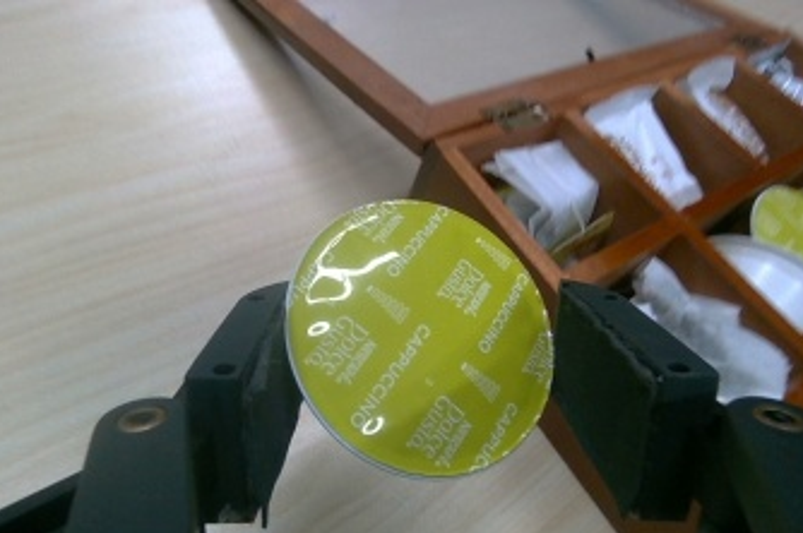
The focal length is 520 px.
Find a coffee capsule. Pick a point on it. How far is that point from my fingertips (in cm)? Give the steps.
Where the fingertips would meet: at (422, 322), depth ~ 11.4 cm
Coffee capsule: at (417, 337), depth ~ 9.2 cm
Ahead = object depth - fingertip depth = 9.2 - 11.4 = -2.2 cm
Right of the fingertips ~ -0.3 cm
Down from the fingertips ~ 0.1 cm
Straight-line distance = sqrt(ahead**2 + right**2 + down**2) = sqrt((-2.2)**2 + (-0.3)**2 + 0.1**2) = 2.2 cm
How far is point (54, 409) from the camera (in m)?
0.154
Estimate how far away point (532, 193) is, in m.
0.178
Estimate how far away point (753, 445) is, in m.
0.060
